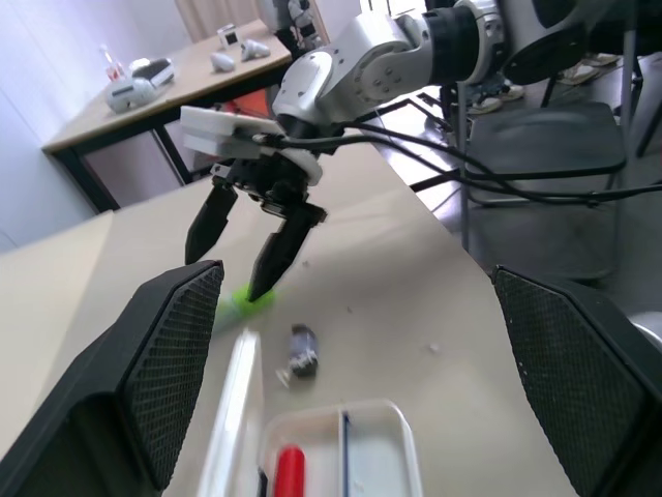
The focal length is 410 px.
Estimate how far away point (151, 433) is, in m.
0.064
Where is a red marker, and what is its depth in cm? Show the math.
Position in the image: (291, 470)
Opposite edges: (276, 471), (304, 471)
Size in pixels = 304 - 276 = 28 px
Physical size ≈ 1.6 cm
Depth = focal length × physical size / size in pixels = 410 × 1.6 / 28 = 23.4 cm
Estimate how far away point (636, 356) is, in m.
0.061
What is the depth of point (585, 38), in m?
0.295
